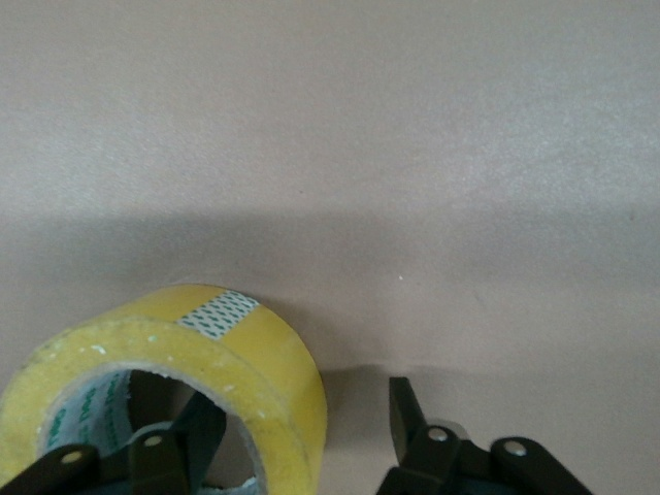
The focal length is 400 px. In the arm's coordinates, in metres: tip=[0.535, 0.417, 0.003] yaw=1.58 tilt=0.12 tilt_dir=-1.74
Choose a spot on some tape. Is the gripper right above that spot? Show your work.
Tape: at (241, 355)
Going straight down, the gripper lands at: (306, 394)
Gap right in the picture ≈ -0.012 m
Gap up in the picture ≈ 0.032 m
Picture right, in the arm's axes = (cos(yaw), sin(yaw)) = (cos(1.58), sin(1.58)) = (-0.009, 1.000)
Picture up, in the arm's axes = (-sin(yaw), cos(yaw)) = (-1.000, -0.009)
Move = gap right × picture right + gap up × picture up = -0.012 × (-0.009, 1.000) + 0.032 × (-1.000, -0.009) = (-0.032, -0.012) m
Goal = tip + move = (0.535, 0.417) + (-0.032, -0.012) = (0.503, 0.405) m
Length of the move = √((-0.032)² + (-0.012)²) = 0.034 m
Lined up (within 0.02 m)? 0.034 ≥ 0.02, so no
